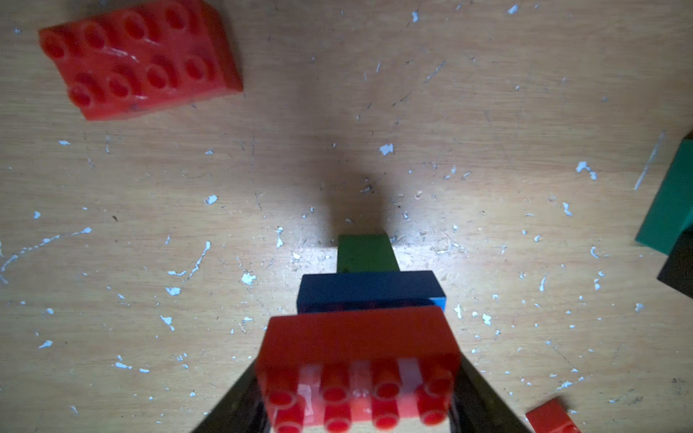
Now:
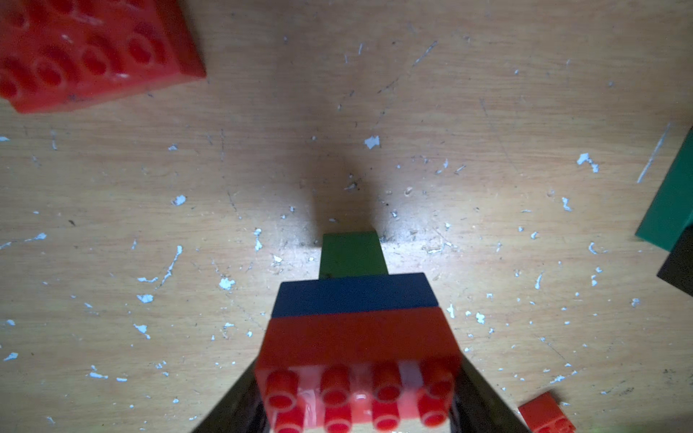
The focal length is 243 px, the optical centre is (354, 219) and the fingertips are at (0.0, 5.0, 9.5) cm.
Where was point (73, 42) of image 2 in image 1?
[139, 61]
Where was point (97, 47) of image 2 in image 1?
[159, 65]
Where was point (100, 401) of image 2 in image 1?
[122, 391]
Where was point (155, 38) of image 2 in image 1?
[207, 59]
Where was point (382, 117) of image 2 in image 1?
[395, 127]
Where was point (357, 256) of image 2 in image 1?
[369, 254]
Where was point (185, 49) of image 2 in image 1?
[227, 68]
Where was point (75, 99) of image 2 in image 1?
[136, 109]
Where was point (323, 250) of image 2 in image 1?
[339, 248]
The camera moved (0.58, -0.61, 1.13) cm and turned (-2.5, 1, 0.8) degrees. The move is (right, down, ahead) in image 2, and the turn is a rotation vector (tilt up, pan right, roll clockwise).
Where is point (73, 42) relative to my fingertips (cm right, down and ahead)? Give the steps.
Same point in image 1: (139, 61)
Lens distortion: small
Corrected for the turn = (139, 61) rotated by (2.5, -1, -0.8) degrees = (122, 46)
Disparity in x = 122 - 73 = 49 px
Pixels from centre = 122 - 354 = -232 px
Depth = (focal length * move right - pixels from centre * move ahead) / disparity = (243 * 0.58 - (-232) * 1.13) / 49 = (140.94 - (-262.16)) / 49 = 403.1 / 49 = 8.2 cm
Right of the camera ~ -9.5 cm
Down from the camera ~ -5.6 cm
Offset = (right, down, depth) - fingertips = (-9.5, -5.6, 8.2) - (0.0, 5.0, 9.5) = (-9.5, -10.6, -1.3) cm
Would closing now pinch that exact spot? no
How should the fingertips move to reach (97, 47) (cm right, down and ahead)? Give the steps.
Same point in image 1: (159, 65)
Lens distortion: small
Corrected for the turn = (159, 65) rotated by (2.5, -1, -0.8) degrees = (144, 50)
Disparity in x = 144 - 97 = 47 px
Pixels from centre = 144 - 354 = -210 px
Depth = (focal length * move right - pixels from centre * move ahead) / disparity = (243 * 0.58 - (-210) * 1.13) / 47 = (140.94 - (-237.3)) / 47 = 378.24 / 47 = 8.0 cm
Right of the camera ~ -8.5 cm
Down from the camera ~ -5.3 cm
Offset = (right, down, depth) - fingertips = (-8.5, -5.3, 8.0) - (0.0, 5.0, 9.5) = (-8.5, -10.3, -1.5) cm
Would closing now pinch that exact spot? no
